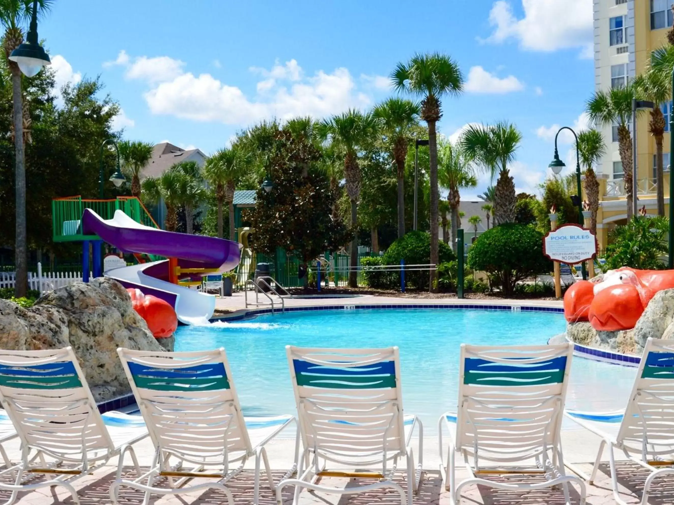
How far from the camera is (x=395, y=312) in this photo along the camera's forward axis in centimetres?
2188

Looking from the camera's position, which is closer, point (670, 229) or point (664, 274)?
point (664, 274)

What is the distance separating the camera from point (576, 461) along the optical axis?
515 centimetres

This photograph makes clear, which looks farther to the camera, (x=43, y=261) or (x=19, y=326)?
(x=43, y=261)

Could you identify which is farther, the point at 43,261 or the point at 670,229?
the point at 43,261

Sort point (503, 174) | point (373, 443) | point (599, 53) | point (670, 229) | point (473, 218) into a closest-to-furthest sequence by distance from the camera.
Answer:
point (373, 443) < point (670, 229) < point (503, 174) < point (599, 53) < point (473, 218)

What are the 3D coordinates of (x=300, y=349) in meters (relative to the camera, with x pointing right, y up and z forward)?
(-0.20, -0.53, 3.98)

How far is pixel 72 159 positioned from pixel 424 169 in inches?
963

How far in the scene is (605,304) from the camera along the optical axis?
1153cm

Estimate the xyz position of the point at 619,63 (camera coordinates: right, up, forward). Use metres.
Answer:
(15.08, 10.13, 38.81)

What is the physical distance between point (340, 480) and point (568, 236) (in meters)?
18.0

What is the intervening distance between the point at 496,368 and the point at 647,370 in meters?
0.87

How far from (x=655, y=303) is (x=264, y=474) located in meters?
7.50

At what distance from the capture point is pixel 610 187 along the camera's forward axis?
123 feet

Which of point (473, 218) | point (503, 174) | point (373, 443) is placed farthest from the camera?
point (473, 218)

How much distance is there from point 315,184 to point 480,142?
6700mm

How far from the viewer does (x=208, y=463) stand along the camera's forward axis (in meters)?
4.20

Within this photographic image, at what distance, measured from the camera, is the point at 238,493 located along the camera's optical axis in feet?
14.7

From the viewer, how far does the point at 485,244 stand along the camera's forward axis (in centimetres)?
2406

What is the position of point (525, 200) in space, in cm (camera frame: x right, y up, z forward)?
(1470, 405, 5640)

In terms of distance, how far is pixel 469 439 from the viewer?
4.20 meters

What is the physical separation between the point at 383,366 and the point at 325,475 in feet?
2.43

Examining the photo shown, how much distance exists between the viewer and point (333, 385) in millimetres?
4032
